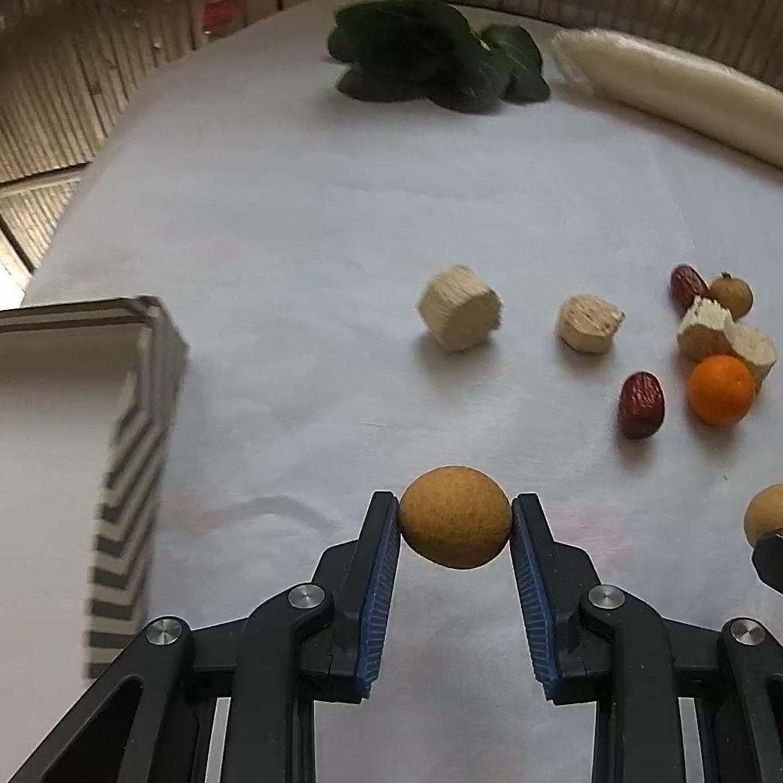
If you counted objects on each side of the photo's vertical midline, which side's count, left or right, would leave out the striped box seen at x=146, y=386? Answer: right
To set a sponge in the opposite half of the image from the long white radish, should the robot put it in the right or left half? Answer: left
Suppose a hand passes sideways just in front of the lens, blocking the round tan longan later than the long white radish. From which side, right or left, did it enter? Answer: right
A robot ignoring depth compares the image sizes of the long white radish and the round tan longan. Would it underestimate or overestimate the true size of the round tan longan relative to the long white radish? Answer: overestimate
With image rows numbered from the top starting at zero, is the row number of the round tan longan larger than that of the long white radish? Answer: yes
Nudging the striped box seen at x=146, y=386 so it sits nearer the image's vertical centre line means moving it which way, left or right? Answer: right
